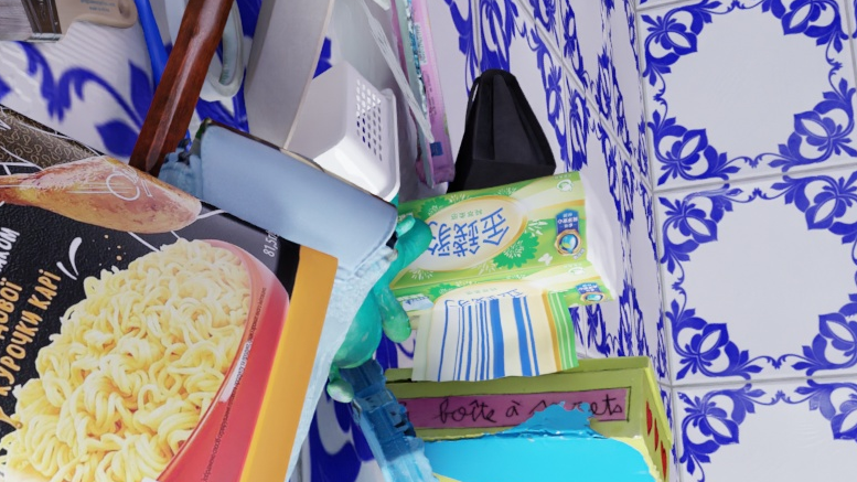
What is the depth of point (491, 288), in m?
0.749
